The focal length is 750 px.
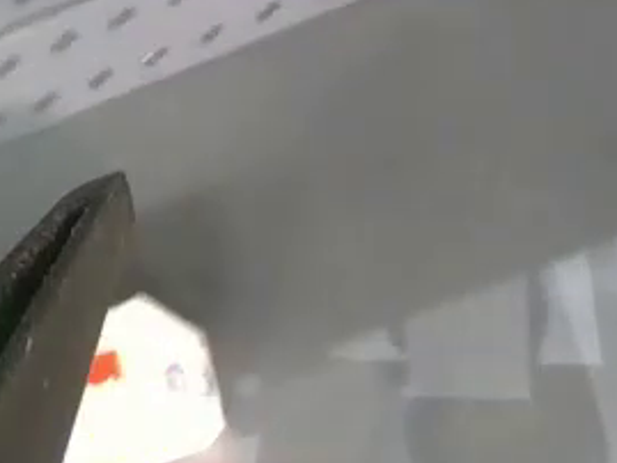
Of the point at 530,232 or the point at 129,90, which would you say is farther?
the point at 129,90

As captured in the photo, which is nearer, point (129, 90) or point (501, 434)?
point (501, 434)

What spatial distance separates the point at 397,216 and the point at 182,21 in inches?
4.59

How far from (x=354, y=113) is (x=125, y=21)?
0.307 feet

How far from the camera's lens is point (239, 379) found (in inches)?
9.87

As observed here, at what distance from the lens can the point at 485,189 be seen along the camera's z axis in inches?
9.92

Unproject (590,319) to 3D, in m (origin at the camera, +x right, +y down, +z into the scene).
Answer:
(0.086, 0.027, 0.221)

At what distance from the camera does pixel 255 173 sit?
28.5 cm

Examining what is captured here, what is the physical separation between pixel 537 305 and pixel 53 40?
0.660 feet

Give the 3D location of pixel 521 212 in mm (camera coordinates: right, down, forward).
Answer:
(71, -7, 244)

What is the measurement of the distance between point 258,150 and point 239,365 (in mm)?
84

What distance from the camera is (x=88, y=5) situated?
28.0 centimetres

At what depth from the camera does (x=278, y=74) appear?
0.302 m

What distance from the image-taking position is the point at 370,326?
0.800 feet

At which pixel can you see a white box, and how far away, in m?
[147, 386], 0.216 m

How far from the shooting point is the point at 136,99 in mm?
319

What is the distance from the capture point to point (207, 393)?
0.813 feet

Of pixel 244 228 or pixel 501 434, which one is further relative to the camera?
pixel 244 228
